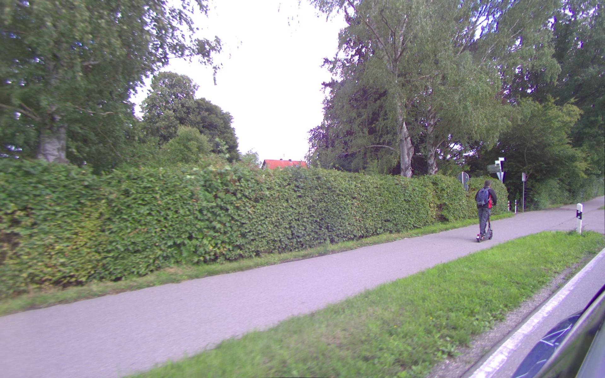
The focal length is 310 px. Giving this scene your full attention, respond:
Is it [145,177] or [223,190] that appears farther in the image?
[223,190]

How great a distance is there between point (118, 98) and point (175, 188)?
2.25 meters

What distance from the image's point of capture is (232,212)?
7.52 meters

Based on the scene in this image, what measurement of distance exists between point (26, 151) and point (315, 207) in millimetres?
7252

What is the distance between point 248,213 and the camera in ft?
25.3

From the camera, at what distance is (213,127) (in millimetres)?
54561

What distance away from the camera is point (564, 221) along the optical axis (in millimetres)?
15334

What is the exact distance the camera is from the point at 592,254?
284 inches

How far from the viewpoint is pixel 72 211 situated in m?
5.58

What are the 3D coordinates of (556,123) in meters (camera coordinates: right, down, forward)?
(18.07, -4.16, 21.86)

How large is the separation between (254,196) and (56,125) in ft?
15.4

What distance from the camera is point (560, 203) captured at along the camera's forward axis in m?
29.4

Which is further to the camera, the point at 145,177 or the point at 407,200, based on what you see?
the point at 407,200

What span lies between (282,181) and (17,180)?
5481 mm

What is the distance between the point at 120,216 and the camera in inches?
244

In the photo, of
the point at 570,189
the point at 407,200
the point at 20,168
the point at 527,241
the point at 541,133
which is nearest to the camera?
the point at 20,168

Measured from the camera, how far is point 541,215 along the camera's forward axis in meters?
18.8

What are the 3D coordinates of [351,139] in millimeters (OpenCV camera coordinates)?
(2926, -2453, 17275)

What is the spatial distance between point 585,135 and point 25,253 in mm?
40337

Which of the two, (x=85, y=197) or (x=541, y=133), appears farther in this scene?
(x=541, y=133)

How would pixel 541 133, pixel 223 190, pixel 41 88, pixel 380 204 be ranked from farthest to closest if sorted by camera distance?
pixel 541 133 > pixel 380 204 > pixel 223 190 > pixel 41 88

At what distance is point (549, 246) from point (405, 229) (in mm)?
5033

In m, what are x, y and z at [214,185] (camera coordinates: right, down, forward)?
(-2.04, 0.00, 7.59)
